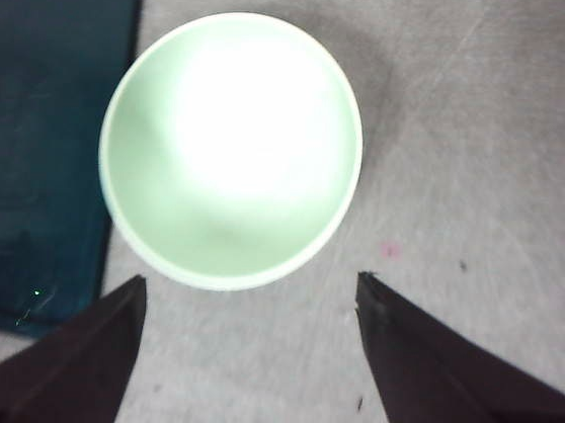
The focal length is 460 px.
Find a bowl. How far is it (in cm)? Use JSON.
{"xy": [232, 150], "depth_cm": 28.5}
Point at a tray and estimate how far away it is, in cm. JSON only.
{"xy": [19, 131], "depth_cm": 32.0}
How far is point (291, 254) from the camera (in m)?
0.219
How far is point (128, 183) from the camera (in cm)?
25.5
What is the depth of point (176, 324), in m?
0.285
